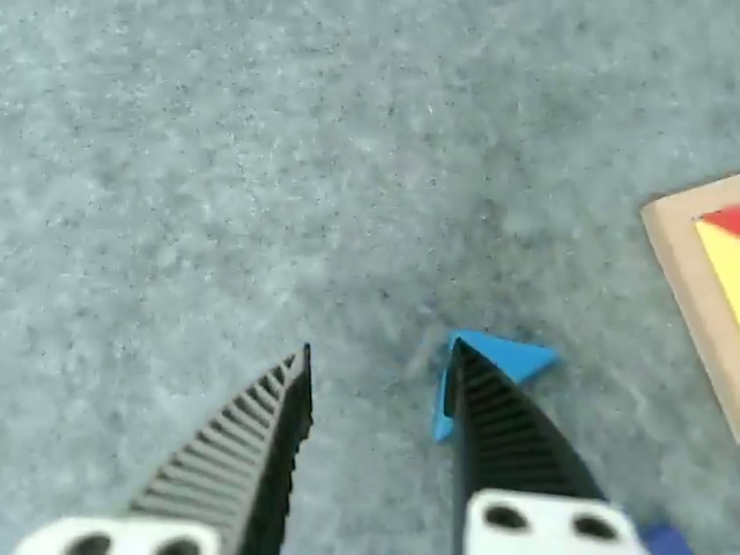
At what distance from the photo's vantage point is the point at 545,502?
0.077 meters

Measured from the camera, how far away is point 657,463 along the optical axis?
0.531 feet

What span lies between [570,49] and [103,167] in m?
0.175

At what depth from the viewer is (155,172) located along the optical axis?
18.8cm

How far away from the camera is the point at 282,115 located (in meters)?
0.191

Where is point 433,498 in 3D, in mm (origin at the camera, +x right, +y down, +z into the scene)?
(20, 68, 162)

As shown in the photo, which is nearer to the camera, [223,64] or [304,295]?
[304,295]

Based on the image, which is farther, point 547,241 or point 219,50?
point 219,50

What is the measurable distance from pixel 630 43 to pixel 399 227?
0.110m

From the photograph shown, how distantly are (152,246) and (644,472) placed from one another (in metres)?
0.176

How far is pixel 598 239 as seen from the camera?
0.177 m

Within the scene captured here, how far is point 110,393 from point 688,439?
185 mm

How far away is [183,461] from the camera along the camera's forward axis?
0.089 m

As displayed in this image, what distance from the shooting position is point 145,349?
6.88 inches

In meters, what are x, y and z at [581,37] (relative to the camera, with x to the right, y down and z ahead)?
(0.079, -0.089, 0.193)

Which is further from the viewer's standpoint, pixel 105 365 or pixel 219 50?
pixel 219 50

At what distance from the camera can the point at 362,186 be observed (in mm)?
184

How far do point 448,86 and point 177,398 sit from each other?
144mm

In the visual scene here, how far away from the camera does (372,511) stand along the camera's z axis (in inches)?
6.36

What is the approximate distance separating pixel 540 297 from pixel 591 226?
3.1 centimetres

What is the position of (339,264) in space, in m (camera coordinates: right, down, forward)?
(-0.009, -0.005, 0.178)
